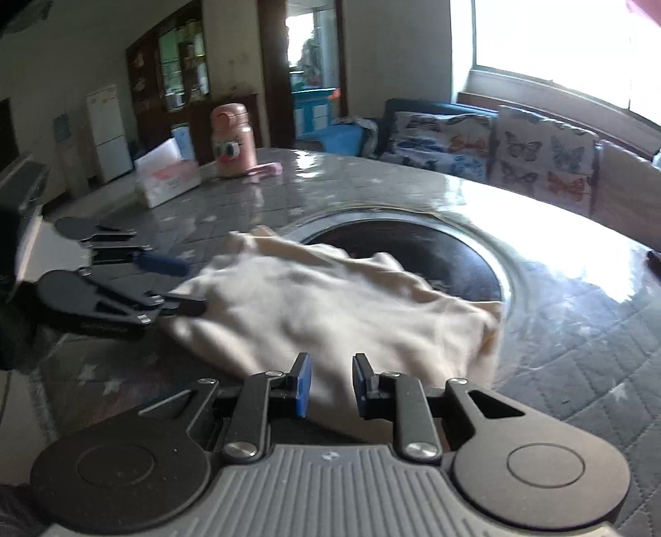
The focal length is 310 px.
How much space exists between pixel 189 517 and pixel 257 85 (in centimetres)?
299.8

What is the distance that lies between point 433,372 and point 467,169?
156.8 cm

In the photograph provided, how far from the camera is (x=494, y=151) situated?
1.404 m

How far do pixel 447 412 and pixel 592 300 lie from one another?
12.27 inches

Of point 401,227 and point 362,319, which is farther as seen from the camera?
point 401,227

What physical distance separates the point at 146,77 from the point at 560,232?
5.050 meters

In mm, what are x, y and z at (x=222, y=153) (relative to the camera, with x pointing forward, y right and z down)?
(546, -216, -266)

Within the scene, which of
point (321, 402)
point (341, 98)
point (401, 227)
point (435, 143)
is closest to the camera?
point (321, 402)

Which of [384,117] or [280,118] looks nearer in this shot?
[384,117]

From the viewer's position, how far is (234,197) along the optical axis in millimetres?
490

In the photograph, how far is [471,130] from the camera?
4.681 ft

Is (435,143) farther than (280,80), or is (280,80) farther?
(280,80)

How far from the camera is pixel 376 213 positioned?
41.6cm

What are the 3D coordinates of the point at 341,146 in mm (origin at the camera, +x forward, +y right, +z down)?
(1515, 60, -744)

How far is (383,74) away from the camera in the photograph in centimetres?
171.0

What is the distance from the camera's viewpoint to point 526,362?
8.06 inches

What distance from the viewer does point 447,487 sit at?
44mm

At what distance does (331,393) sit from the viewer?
175 mm

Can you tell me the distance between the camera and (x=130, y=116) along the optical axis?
11.256 feet

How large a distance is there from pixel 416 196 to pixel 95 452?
1.602ft

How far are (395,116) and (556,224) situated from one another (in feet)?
5.298

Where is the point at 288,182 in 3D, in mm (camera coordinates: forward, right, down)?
(528, -75, -188)

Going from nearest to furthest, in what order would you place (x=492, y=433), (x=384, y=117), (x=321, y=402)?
1. (x=492, y=433)
2. (x=321, y=402)
3. (x=384, y=117)
